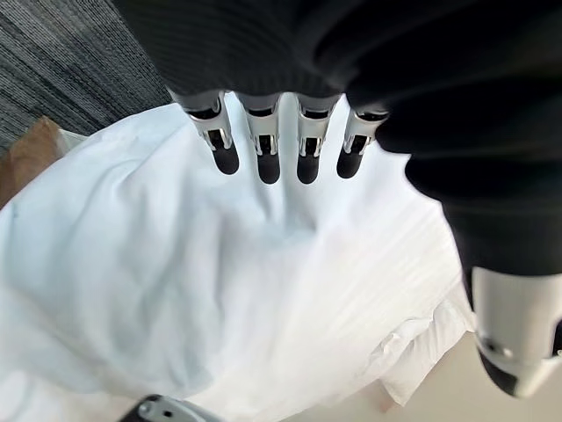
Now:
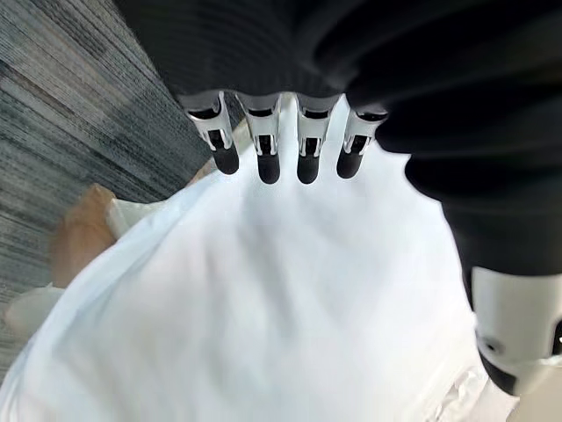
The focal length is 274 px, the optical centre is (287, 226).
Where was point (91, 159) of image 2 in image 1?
[40, 88]
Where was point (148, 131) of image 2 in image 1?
[106, 65]
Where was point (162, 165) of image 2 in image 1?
[120, 105]
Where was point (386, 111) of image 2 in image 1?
on the gripper
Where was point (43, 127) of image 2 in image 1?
out of view
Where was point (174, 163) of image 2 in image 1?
[133, 105]
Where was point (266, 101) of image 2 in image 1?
on the gripper
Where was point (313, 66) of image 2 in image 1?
on the gripper
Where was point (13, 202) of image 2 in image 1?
out of view
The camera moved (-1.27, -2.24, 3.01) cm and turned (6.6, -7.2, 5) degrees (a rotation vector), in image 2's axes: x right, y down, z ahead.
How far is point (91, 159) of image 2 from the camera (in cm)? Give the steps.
Match in image 1: (40, 88)
Lens distortion: small
Without the rotation = (40, 88) rotated by (-6.6, 7.2, -5) degrees = (97, 154)
Parallax in x = 97 - 91 = 6 px, too small to triangulate
Depth by eye: about 62.3 cm
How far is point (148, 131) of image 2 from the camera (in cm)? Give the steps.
Match in image 1: (106, 65)
Lens distortion: small
Without the rotation = (106, 65) rotated by (-6.6, 7.2, -5) degrees = (149, 127)
Parallax in y = 127 - 131 = -4 px, too small to triangulate
Depth by eye: about 65.6 cm
